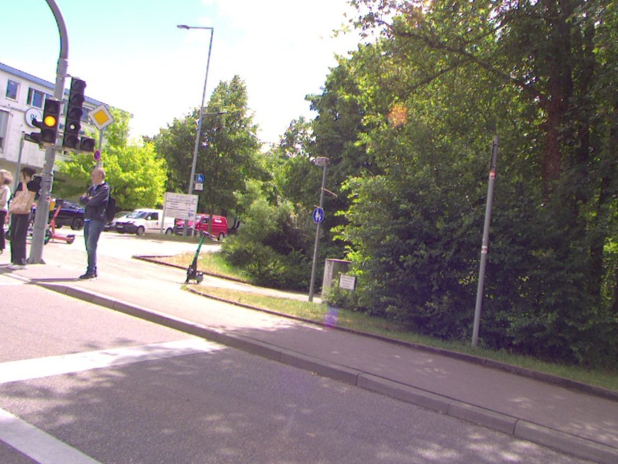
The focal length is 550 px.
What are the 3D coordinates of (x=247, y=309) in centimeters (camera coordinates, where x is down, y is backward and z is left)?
(123, -924, 101)

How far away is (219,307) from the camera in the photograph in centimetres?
897

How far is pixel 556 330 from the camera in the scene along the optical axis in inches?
315

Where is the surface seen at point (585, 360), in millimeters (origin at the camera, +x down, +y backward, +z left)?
(1838, -7936, -4119)

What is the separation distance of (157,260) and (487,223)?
12.2 meters

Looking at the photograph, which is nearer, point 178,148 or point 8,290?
point 8,290

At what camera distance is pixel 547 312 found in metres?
8.21

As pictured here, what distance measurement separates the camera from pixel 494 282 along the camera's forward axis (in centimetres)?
856

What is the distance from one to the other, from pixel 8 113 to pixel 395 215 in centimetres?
4084

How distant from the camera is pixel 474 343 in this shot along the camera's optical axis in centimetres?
847

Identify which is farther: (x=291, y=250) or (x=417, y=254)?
(x=291, y=250)

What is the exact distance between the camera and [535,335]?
7820 mm

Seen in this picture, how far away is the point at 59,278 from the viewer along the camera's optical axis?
997 cm

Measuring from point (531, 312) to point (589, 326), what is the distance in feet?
2.71

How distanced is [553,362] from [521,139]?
147 inches

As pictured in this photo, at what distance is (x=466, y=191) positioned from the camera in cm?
958

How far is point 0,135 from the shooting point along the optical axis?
41.5 m

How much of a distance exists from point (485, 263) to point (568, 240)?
1431 millimetres

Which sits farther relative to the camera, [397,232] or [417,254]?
[397,232]

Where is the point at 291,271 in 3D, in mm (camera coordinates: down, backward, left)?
(1434, -21027, 624)

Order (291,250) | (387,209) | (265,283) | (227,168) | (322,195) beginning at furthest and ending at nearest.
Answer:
(227,168), (322,195), (291,250), (265,283), (387,209)

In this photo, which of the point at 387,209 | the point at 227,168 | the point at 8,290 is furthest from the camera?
the point at 227,168

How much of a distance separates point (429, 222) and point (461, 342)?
6.84 feet
